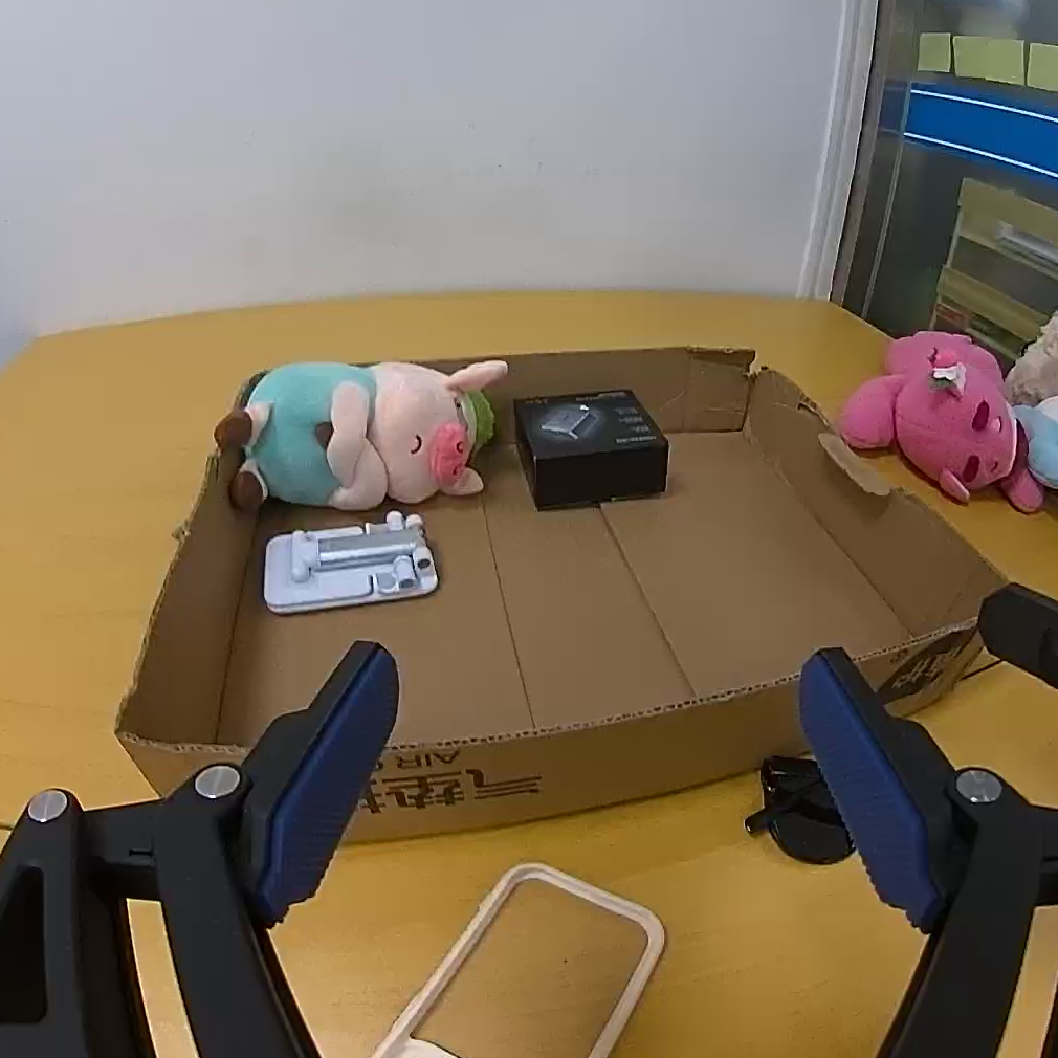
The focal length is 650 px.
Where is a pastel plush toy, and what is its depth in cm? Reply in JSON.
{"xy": [345, 437], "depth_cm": 38.3}
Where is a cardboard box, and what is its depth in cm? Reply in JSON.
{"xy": [619, 649], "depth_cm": 35.6}
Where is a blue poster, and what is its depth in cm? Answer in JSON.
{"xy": [1009, 134], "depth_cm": 71.5}
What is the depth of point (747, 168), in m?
0.930
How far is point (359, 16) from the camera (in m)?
0.632
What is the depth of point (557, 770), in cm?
23.4
